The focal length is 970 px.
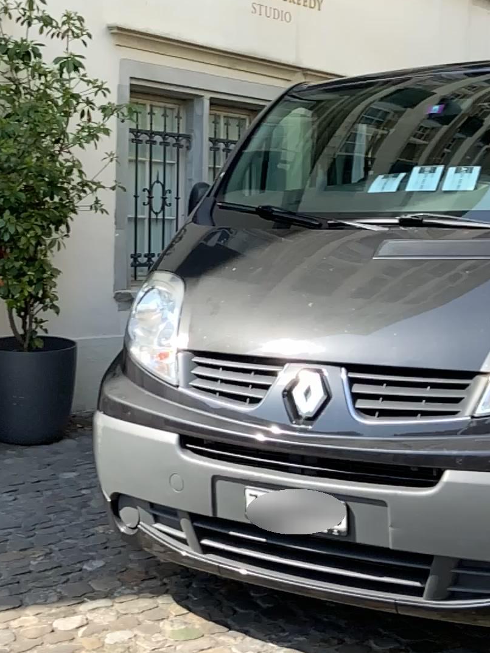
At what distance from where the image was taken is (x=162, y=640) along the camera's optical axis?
9.84 ft

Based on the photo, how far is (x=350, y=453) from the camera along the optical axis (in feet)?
8.70

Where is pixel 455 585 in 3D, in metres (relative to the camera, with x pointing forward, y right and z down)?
(3.05, 0.64, 0.80)

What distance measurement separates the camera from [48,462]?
16.2 ft

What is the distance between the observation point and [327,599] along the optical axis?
327 cm

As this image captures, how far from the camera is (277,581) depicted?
325 centimetres

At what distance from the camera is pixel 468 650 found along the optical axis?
9.99 ft

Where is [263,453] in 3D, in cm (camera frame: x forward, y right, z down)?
(276, 5, 36)

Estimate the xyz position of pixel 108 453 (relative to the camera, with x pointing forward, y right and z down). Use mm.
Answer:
(3309, -467, 433)

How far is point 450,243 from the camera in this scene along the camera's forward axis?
3.00 meters

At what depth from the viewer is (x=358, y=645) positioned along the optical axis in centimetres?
304

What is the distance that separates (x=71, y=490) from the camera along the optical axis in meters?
4.48
